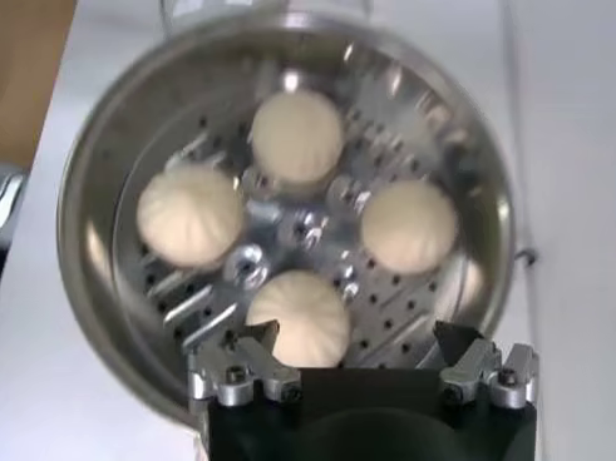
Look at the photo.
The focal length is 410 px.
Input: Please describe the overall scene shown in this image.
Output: The slightly blurry image looks down on a round, shiny metal steamer with a perforated base, resting on a white surface. Four pale, round buns with pleated tops are arranged inside it. A black and silver gripper extends into view from the bottom, and a brown area is visible in the upper left corner.
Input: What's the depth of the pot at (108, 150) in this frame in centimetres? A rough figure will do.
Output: 30
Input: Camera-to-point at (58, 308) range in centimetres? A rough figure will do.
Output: 45
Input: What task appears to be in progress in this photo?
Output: Placing or removing buns in a steamer
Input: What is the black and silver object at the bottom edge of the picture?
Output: It is the robotic or hand-held gripper to which the camera is attached.
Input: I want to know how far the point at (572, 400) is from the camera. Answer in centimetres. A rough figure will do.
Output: 45
